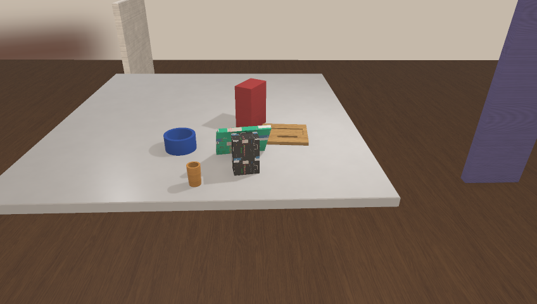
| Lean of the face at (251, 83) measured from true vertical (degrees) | 89 deg |
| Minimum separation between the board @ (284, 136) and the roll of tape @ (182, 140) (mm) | 198mm |
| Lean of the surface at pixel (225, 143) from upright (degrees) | 38 deg |
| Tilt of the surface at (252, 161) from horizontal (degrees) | 90 deg |
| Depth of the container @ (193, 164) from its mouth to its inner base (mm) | 53mm |
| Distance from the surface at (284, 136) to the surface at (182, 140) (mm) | 325mm |
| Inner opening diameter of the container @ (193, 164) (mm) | 26mm |
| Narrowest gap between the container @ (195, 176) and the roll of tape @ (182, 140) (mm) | 144mm |
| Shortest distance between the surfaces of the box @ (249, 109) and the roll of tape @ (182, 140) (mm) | 165mm |
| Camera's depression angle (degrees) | 29 deg |
